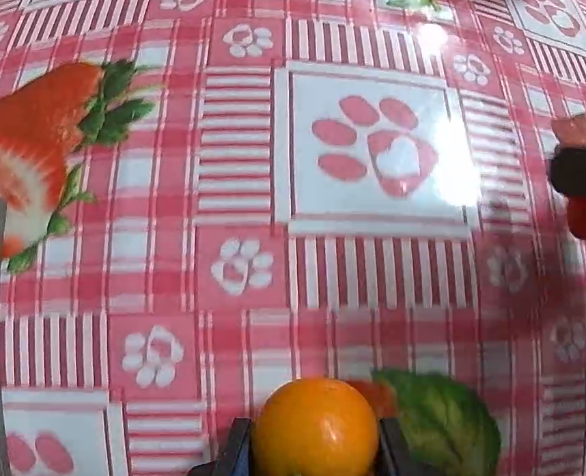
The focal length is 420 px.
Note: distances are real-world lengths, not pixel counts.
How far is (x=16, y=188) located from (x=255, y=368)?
101 mm

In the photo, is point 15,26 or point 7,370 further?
point 15,26

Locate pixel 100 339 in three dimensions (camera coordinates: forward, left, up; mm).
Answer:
(112, 57, -27)

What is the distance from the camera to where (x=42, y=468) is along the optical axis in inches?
3.87

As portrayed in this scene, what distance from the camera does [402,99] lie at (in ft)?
0.477

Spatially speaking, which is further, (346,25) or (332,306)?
(346,25)

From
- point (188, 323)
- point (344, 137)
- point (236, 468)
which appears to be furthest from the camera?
point (344, 137)

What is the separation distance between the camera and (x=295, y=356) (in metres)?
0.117

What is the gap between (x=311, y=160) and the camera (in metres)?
0.134

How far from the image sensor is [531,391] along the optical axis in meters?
0.122

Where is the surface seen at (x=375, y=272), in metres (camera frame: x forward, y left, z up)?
(0.126, -0.025, -0.010)

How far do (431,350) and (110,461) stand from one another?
0.103m

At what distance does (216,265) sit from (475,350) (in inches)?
3.35

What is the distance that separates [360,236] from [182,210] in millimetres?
55

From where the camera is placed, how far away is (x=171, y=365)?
0.368 ft

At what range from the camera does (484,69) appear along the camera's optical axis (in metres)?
0.157

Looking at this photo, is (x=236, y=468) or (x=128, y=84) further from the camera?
(x=128, y=84)

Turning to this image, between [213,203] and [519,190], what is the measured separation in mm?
109

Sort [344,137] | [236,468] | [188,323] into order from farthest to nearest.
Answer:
[344,137]
[188,323]
[236,468]

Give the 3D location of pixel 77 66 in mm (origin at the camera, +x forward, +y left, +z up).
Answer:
(135, 80, 68)

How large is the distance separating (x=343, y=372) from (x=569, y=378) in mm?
89

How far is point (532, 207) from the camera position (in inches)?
5.55

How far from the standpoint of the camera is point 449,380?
0.120 m
